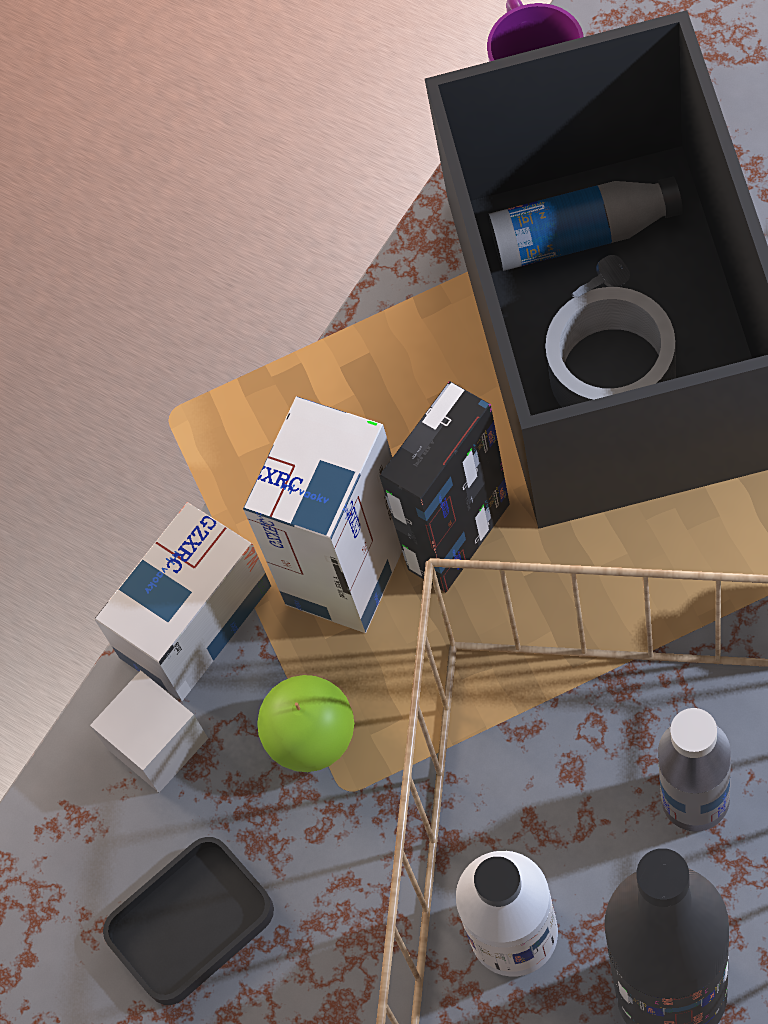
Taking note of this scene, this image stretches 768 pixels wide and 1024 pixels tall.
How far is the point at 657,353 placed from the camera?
5.975 ft

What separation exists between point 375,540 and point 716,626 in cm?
25.1

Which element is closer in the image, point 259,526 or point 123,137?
point 259,526

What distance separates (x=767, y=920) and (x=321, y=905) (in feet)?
1.024

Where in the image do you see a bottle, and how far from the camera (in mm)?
[668, 944], 1412 mm

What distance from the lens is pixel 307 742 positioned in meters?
1.671

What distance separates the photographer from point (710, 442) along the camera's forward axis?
1.708 m

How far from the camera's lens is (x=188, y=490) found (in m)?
2.877

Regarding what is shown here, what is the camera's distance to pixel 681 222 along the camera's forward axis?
1866mm

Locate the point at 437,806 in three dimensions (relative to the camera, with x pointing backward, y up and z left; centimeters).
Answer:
(-169.2, -21.0, -3.8)

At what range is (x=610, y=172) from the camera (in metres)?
1.892

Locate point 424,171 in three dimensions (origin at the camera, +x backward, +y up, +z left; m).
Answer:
(-3.020, 0.434, -0.052)

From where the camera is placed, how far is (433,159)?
3026 millimetres

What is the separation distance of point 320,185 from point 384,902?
60.07 inches

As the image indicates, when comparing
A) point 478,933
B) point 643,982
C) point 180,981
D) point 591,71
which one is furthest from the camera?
point 591,71

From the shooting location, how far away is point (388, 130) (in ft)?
10.015

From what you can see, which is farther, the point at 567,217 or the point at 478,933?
the point at 567,217

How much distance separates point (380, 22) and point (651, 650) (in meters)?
1.614
